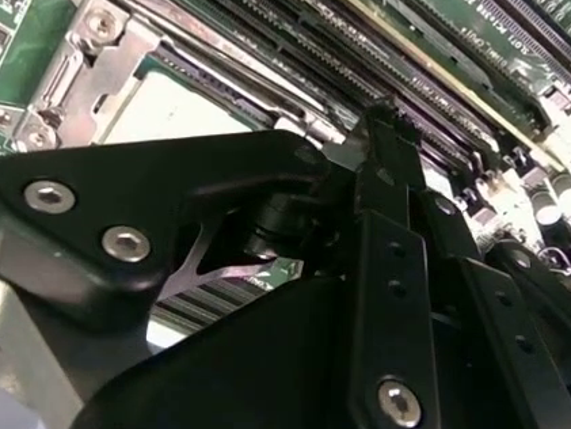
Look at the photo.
Of the pale cpu @ [172, 112] and the spot at [380, 387], the one in front from the camera's view is the spot at [380, 387].
Looking at the spot at [487, 37] and the spot at [258, 349], what sits nearer the lens is the spot at [258, 349].
The estimated distance from the spot at [258, 349] to the pale cpu @ [172, 112] is 0.104 metres.
The estimated distance from the spot at [487, 37] to the spot at [3, 312] is 0.132 metres.
Seen from the camera, the spot at [3, 312] lies at a depth of 0.078 metres.
By my estimate, the spot at [67, 40] is 0.149 metres from the camera.
Along the camera's viewing axis, the spot at [153, 125] is 0.163 metres out.
The spot at [156, 325] has a depth from the camera of 0.237 metres.
